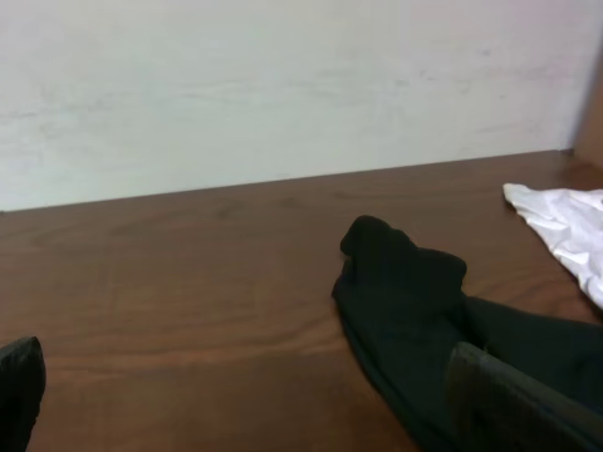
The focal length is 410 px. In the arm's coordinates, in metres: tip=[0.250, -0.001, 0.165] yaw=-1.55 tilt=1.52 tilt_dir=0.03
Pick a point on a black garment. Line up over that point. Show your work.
Black garment: at (408, 313)
Spot straight below the gripper: below the image
Offset right in the image ≈ 0.105 m
Offset up in the image ≈ 0.176 m
Image right, in the arm's axes = (cos(yaw), sin(yaw)) = (cos(-1.55), sin(-1.55)) = (0.021, -1.000)
Image up, in the arm's axes = (-sin(yaw), cos(yaw)) = (1.000, 0.021)
Move = offset right × image right + offset up × image up = 0.105 × (0.021, -1.000) + 0.176 × (1.000, 0.021) = (0.178, -0.101) m
Goal = tip + move = (0.250, -0.001) + (0.178, -0.101) = (0.428, -0.102) m
Distance to move = √(0.178² + (-0.101)²) = 0.205 m
Lined up before the move (within 0.02 m)? 0.205 ≥ 0.02, so no
